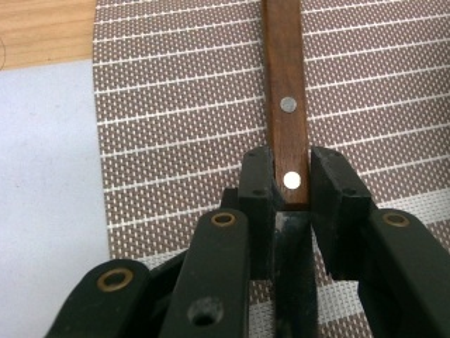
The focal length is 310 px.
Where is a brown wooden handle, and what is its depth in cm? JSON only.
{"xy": [281, 30], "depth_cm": 10.9}
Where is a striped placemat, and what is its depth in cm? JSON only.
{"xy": [402, 65], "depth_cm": 13.3}
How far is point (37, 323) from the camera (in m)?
0.096
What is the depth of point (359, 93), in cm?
12.7
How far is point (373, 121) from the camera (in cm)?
12.4
